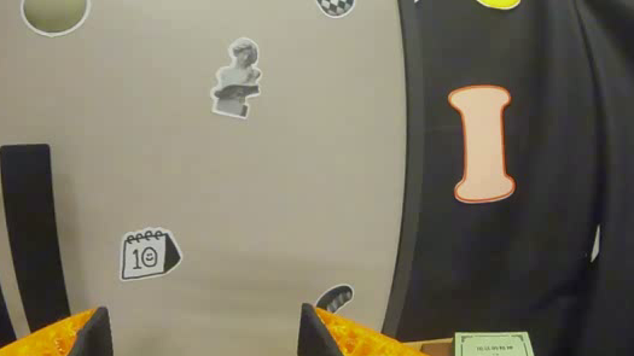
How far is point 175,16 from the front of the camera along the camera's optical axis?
9.51 inches

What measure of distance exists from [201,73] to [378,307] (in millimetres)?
324

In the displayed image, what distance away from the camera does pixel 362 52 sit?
33.8 centimetres

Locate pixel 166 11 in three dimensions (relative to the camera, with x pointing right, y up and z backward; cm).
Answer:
(-10.2, 13.7, -23.7)

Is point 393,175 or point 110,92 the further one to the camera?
point 393,175

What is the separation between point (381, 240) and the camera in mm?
382

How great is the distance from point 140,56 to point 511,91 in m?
0.921

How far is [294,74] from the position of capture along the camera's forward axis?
304 millimetres

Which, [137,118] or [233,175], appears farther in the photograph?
[233,175]

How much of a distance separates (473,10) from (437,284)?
2.531 ft

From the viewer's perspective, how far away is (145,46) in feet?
0.762

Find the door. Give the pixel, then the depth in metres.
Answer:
(201,133), 0.266 metres

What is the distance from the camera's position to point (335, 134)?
0.333 metres

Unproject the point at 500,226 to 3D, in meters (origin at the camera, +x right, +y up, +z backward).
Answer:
(0.480, -0.141, -0.908)

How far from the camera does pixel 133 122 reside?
23.6 centimetres

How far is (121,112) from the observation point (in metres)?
0.229

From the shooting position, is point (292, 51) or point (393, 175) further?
point (393, 175)

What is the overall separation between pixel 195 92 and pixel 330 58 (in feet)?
0.416
